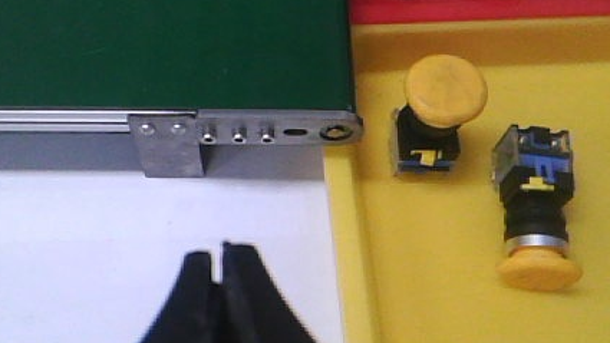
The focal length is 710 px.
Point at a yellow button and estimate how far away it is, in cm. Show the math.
Location: (444, 88)
Edge pixels: (405, 91), (487, 91)
Span in the image = 487 - 405 = 82 px
Actual span ~ 3.7 cm
Distance from the camera = focal length * actual span / span in the image = 710 * 3.7 / 82 = 32.0 cm
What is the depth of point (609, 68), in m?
0.42
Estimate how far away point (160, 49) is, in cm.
36.0
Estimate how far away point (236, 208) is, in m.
0.39
